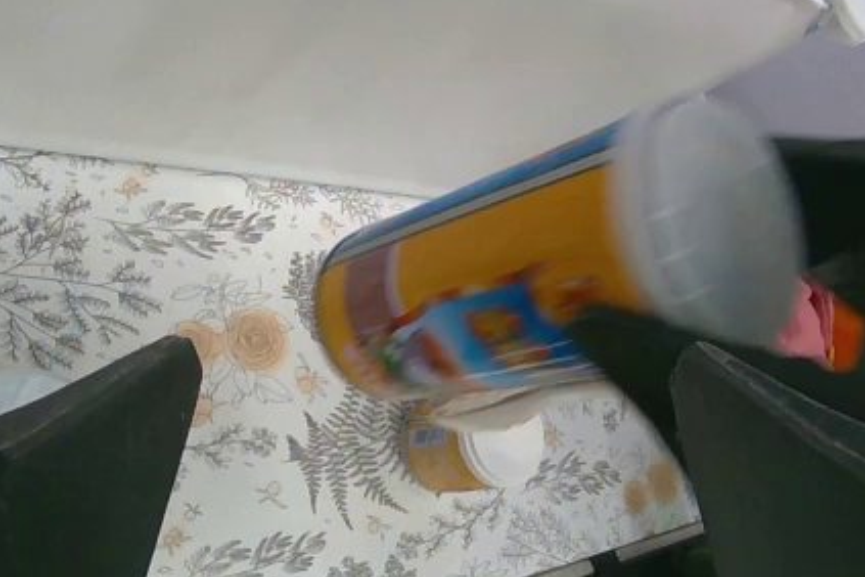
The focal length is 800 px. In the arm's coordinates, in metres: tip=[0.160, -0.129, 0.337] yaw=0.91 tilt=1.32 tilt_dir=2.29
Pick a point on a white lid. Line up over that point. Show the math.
White lid: at (504, 457)
Spot straight below the gripper: (28, 494)
Gap right in the picture ≈ 0.247 m
Gap up in the picture ≈ 0.032 m
Picture right, in the arm's axes = (cos(yaw), sin(yaw)) = (cos(0.91), sin(0.91)) = (0.614, 0.790)
Picture up, in the arm's axes = (-sin(yaw), cos(yaw)) = (-0.790, 0.614)
Move = gap right × picture right + gap up × picture up = 0.247 × (0.614, 0.790) + 0.032 × (-0.790, 0.614) = (0.126, 0.215) m
Goal = tip + move = (0.160, -0.129) + (0.126, 0.215) = (0.286, 0.086) m
Distance to move = √(0.126² + 0.215²) = 0.249 m
Already lined up (within 0.02 m)? 0.249 ≥ 0.02, so no
